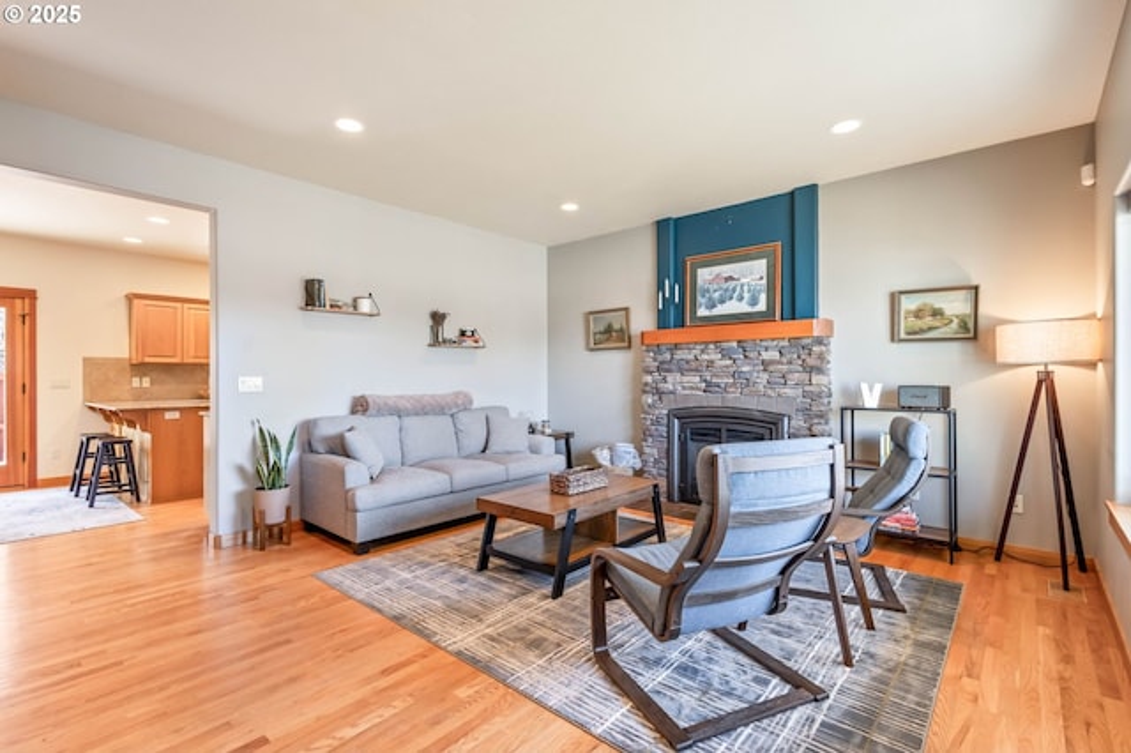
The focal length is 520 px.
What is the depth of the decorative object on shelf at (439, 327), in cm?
523.0
